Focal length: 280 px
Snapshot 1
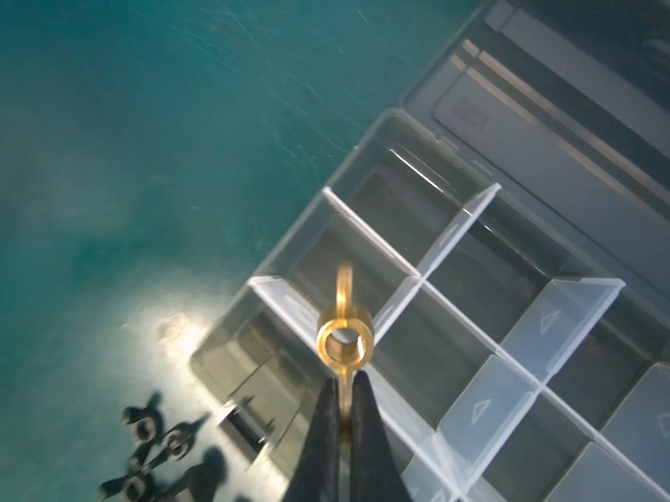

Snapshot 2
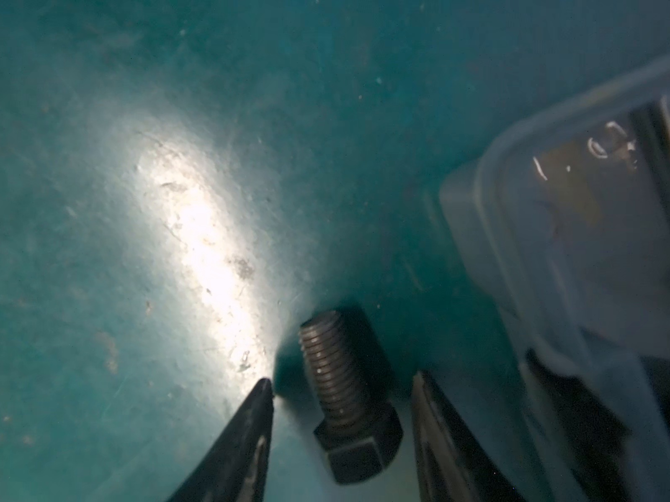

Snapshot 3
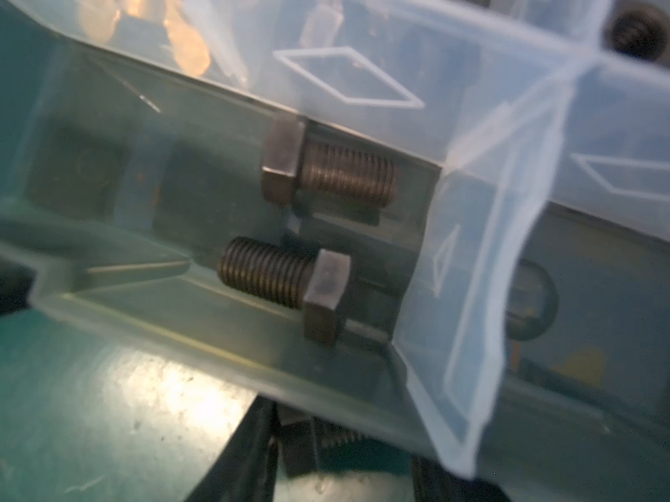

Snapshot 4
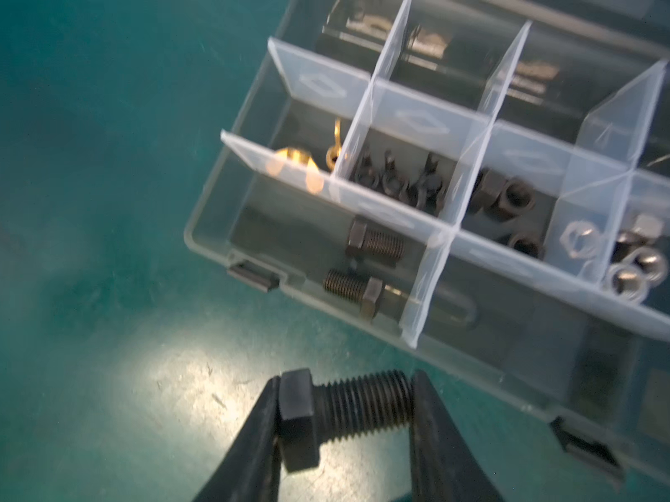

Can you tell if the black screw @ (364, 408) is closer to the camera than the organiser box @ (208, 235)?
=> Yes
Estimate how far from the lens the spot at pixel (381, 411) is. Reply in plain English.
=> That's 8.2 centimeters.
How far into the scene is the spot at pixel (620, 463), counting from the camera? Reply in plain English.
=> It's about 14.4 centimeters away.
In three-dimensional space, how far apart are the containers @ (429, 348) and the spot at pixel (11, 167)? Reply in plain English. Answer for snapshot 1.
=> Just about 40.2 centimeters.
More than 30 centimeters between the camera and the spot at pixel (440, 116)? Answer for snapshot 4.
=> No
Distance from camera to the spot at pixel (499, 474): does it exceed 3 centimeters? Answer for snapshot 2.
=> Yes
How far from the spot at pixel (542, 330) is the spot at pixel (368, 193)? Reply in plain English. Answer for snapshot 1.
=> Estimated: 13.7 centimeters.
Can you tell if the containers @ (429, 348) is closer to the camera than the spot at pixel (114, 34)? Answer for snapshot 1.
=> Yes
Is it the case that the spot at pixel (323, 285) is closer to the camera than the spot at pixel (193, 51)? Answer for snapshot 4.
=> Yes
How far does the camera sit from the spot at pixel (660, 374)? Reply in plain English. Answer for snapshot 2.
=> Looks like 9.2 centimeters.
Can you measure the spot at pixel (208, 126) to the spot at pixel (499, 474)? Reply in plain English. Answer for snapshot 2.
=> My estimate is 11.8 centimeters.
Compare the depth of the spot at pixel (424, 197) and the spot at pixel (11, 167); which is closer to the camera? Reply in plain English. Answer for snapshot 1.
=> The spot at pixel (424, 197) is in front.
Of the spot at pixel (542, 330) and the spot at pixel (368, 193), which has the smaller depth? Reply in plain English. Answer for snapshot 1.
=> Pretty sure it's the spot at pixel (542, 330).
